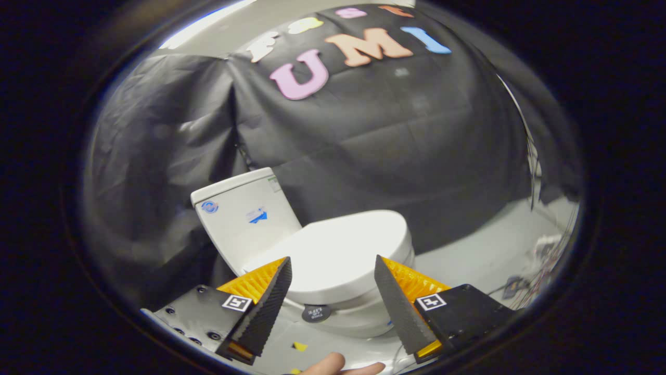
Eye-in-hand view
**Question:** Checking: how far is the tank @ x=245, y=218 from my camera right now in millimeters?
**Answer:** Approx. 499 millimetres

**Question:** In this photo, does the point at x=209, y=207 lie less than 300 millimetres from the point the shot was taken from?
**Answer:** Nope

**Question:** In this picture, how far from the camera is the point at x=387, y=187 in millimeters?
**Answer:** Approx. 716 millimetres

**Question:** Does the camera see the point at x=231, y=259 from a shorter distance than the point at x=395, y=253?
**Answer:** Nope

